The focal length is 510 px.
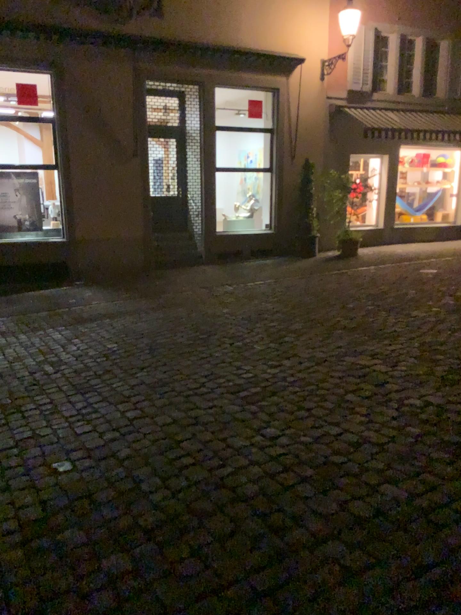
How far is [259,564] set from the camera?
2121 millimetres

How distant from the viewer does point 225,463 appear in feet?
9.75

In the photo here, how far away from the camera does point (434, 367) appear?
435cm

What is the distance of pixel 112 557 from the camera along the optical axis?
224cm

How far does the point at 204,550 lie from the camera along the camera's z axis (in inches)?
88.0

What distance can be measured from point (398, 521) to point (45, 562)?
1.60 m

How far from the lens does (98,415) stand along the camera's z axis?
376 cm

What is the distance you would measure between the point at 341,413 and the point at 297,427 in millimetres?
378

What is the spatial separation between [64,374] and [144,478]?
2.15 metres

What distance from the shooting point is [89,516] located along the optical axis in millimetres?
2555

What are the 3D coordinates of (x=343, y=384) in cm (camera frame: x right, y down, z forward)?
(92, 68, 412)

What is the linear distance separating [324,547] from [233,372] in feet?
7.93

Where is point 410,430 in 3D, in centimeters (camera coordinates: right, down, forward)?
(115, 82, 324)

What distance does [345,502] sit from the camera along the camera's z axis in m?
2.53

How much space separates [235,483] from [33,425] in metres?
1.70

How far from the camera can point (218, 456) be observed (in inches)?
121

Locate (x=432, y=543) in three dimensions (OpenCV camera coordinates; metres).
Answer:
(0.87, 1.04, 2.18)
